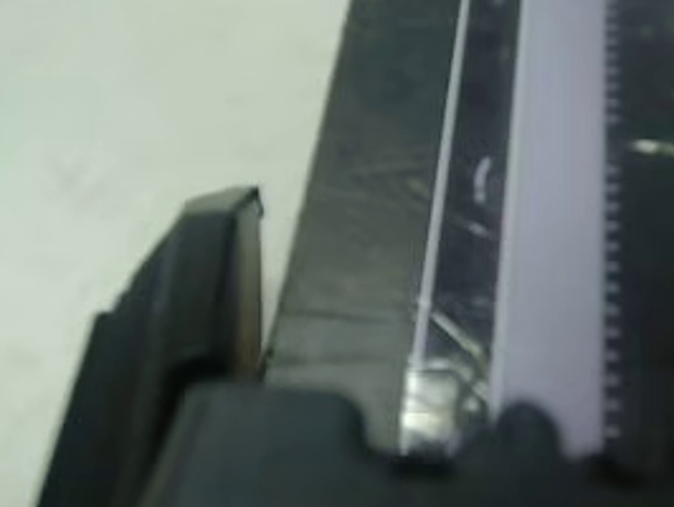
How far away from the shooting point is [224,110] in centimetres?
17.6

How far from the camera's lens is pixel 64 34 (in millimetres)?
181

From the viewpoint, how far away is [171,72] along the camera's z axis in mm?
179

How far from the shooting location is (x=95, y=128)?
6.66 inches

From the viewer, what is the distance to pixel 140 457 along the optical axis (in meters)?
0.07

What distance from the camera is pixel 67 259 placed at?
0.15m

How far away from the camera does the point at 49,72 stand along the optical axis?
0.17 meters

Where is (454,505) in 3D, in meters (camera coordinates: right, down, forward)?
(0.008, 0.017, 0.050)

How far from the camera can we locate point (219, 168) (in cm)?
16.7

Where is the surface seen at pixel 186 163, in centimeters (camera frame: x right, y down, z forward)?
(-3.1, -1.9, 16.7)

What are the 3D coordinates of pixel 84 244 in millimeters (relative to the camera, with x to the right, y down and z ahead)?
(-48, -2, 155)

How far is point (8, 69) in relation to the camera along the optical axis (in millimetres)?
174
